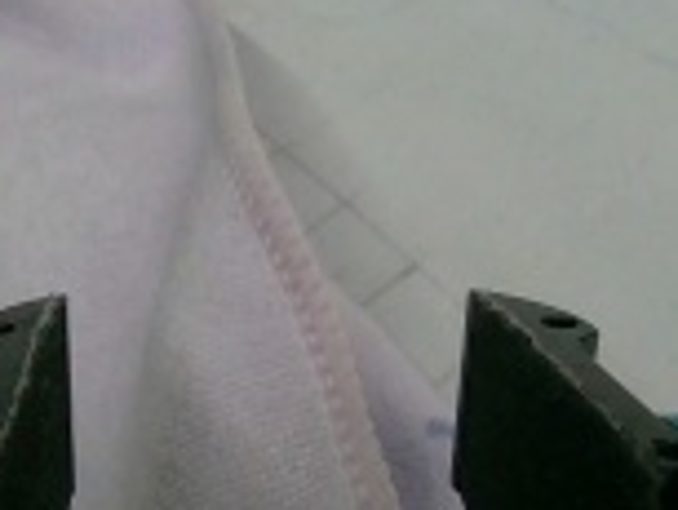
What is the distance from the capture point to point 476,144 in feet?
0.585

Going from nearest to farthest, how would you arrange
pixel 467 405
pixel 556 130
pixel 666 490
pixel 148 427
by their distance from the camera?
pixel 666 490 → pixel 467 405 → pixel 148 427 → pixel 556 130

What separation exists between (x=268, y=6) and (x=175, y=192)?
6.0 centimetres

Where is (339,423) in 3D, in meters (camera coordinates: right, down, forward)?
(0.000, 0.020, 0.116)

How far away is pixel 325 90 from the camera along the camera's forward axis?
192 millimetres

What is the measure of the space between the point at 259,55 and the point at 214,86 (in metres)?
0.024

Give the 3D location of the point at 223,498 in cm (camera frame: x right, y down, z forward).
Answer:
(-1.4, 2.9, 11.1)

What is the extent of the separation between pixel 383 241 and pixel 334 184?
0.016m

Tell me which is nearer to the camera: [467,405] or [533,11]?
[467,405]

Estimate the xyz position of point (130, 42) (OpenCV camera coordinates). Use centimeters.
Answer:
(-4.3, -4.3, 19.5)

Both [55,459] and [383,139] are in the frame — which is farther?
[383,139]

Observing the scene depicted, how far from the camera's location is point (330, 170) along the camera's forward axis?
18.1 centimetres

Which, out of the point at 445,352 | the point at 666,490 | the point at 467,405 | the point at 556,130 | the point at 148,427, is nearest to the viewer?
the point at 666,490

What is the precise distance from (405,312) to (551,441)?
7.5 centimetres

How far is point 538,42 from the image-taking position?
0.623 ft

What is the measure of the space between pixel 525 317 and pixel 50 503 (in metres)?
0.049

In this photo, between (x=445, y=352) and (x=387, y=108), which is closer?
(x=445, y=352)

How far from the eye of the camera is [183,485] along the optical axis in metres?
0.114

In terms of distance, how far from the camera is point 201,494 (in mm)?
112

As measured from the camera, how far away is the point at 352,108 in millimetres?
189

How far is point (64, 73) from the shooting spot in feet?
0.632

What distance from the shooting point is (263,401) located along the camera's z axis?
4.75 inches
